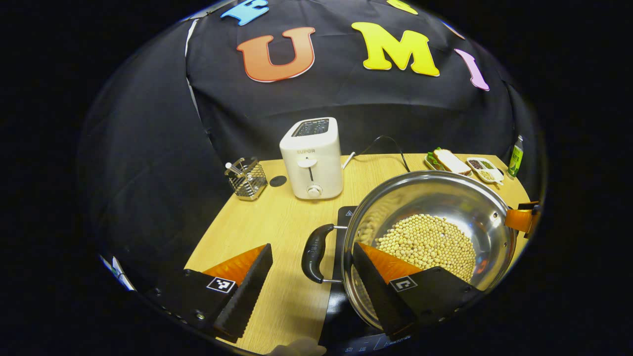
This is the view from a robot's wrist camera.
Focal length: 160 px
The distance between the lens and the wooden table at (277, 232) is 30 cm.
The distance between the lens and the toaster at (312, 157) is 29 cm.
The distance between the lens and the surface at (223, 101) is 48 cm.
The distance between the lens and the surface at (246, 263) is 10 cm.
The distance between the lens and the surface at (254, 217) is 34 cm.
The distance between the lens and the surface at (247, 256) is 11 cm.
